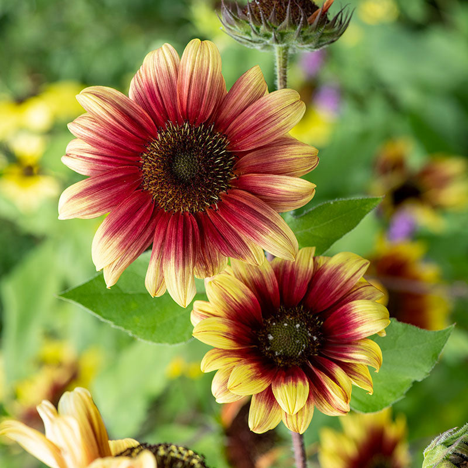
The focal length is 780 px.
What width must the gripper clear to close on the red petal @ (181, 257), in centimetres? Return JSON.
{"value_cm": 1.6}
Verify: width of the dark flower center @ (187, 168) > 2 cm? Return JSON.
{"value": true}
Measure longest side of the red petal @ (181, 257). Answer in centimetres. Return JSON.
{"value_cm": 4.4}
